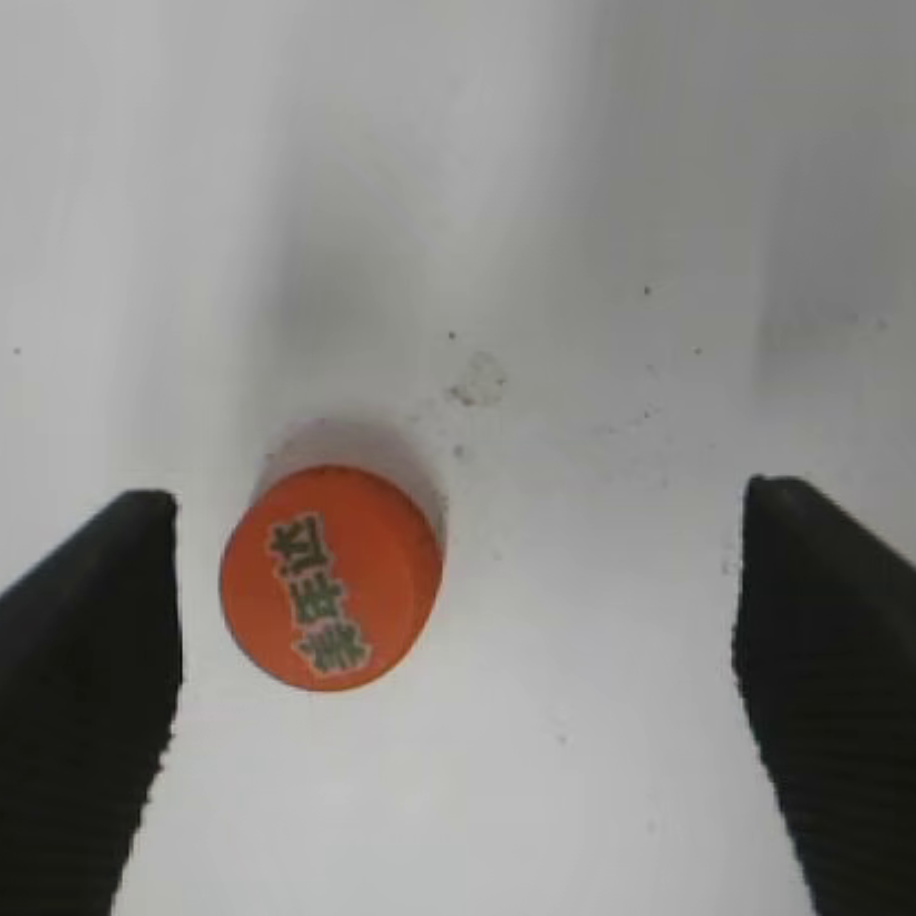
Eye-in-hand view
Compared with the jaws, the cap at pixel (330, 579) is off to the left.
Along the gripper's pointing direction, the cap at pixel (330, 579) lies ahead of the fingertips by 1 inch.
